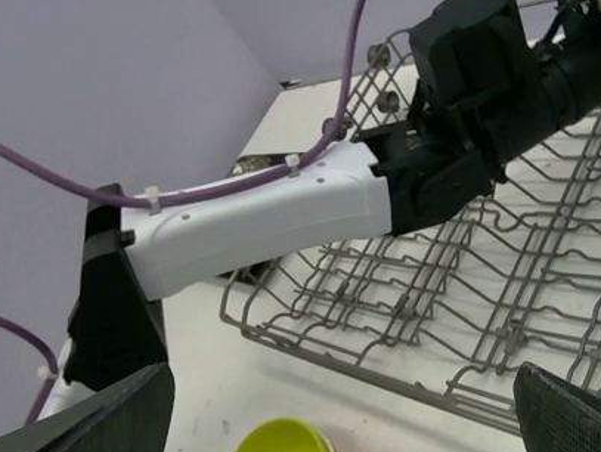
Relative to the camera, is the point at (275, 266) farther off than the point at (141, 242)?
Answer:
yes
Estimate the camera's range to the point at (214, 155).
Answer:
104.0 centimeters
So how far away from us is the point at (245, 396) in this picture?
Answer:
63.8 centimeters
